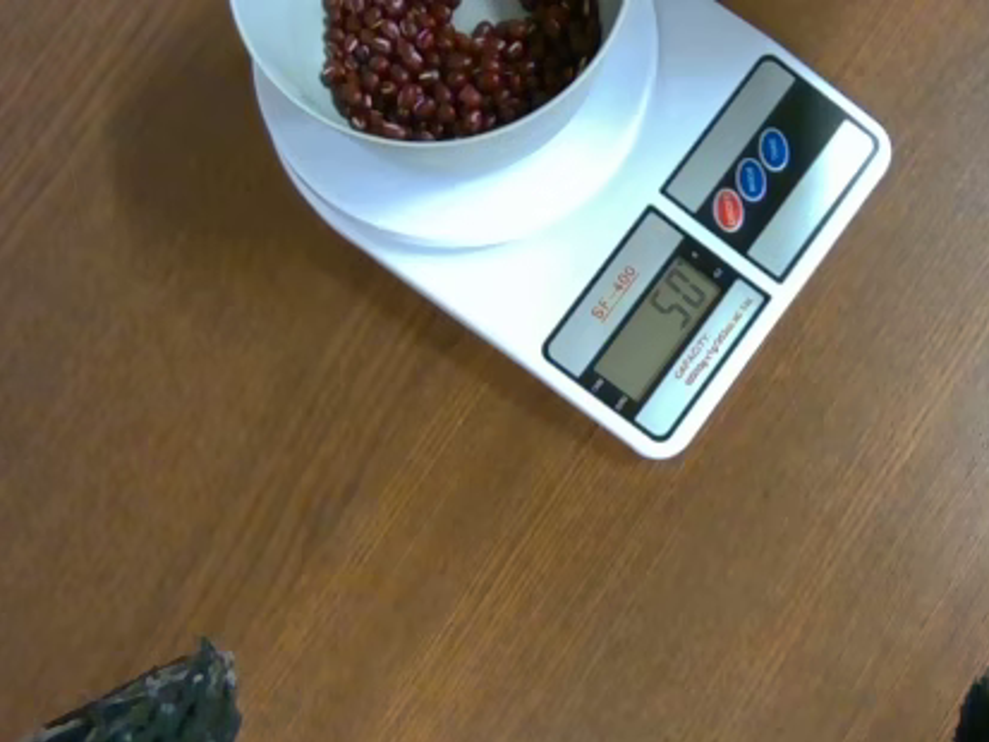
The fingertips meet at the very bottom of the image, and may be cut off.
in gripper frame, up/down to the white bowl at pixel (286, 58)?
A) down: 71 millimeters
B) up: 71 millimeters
B) up: 71 millimeters
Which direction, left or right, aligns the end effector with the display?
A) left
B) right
B) right
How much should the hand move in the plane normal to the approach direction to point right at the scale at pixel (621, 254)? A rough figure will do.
Right: 4 millimeters, up: 6 millimeters
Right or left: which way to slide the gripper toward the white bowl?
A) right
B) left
B) left
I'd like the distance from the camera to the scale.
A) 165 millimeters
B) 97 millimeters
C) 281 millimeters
C) 281 millimeters
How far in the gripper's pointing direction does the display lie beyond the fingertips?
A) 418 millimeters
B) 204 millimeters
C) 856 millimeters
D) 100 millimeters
B) 204 millimeters
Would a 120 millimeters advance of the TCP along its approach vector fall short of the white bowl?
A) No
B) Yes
B) Yes
